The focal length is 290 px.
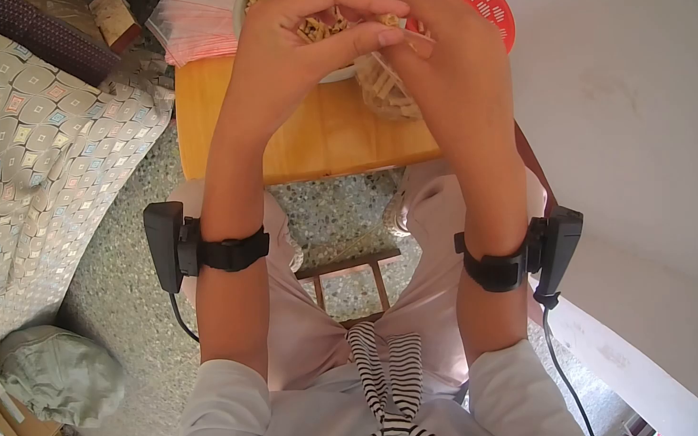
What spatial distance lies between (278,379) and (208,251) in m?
0.24

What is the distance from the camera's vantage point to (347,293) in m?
0.85

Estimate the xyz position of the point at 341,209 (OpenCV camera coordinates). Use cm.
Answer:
(-2.0, -2.3, 80.5)

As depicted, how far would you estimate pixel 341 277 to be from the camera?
83.9 cm

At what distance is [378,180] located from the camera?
0.80 m

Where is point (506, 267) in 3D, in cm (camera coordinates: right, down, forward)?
(11.7, 3.7, 19.3)

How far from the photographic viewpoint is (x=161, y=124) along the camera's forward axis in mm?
631

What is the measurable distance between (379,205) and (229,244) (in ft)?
2.06

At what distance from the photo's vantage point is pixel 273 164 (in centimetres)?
34.7

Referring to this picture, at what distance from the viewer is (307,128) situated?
0.34 m

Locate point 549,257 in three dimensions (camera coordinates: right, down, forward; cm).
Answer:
(15.6, 3.3, 18.7)

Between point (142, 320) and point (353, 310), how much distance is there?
80.6 centimetres

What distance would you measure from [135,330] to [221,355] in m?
1.03

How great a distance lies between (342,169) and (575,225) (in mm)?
265

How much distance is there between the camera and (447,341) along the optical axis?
1.119 ft

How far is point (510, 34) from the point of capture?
28.5 cm

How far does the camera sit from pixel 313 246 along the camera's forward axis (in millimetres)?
820
